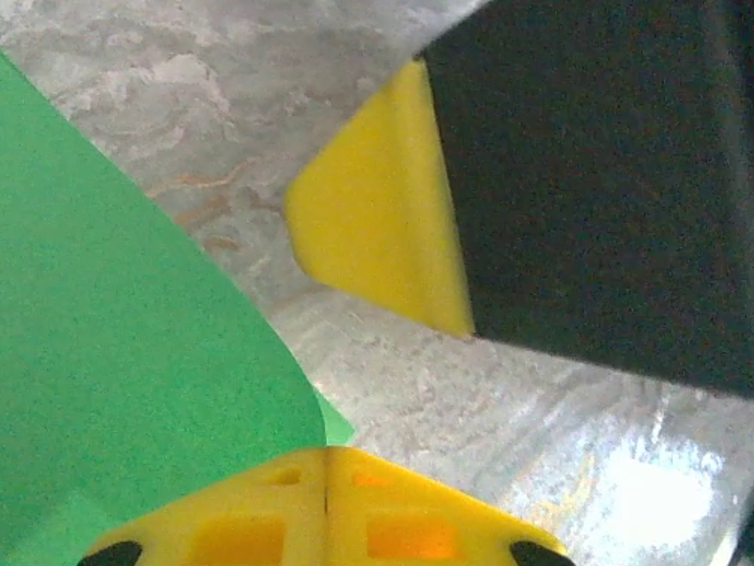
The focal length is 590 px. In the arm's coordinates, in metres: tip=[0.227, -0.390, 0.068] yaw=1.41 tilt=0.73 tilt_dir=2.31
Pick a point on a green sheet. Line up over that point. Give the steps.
Green sheet: at (47, 369)
Spot straight below the gripper: (216, 432)
Error right in the picture ≈ -0.037 m
Error up in the picture ≈ 0.016 m
Picture right, in the arm's axes = (cos(yaw), sin(yaw)) = (cos(1.41), sin(1.41)) = (0.160, 0.987)
Picture up, in the arm's axes = (-sin(yaw), cos(yaw)) = (-0.987, 0.160)
Move = error right · picture right + error up · picture up = -0.037 · (0.160, 0.987) + 0.016 · (-0.987, 0.160) = (-0.022, -0.034) m
Target = tip + move = (0.227, -0.390) + (-0.022, -0.034) = (0.205, -0.424) m
Length of the move = √((-0.022)² + (-0.034)²) = 0.040 m
Already lined up (within 0.02 m)? 0.040 ≥ 0.02, so no
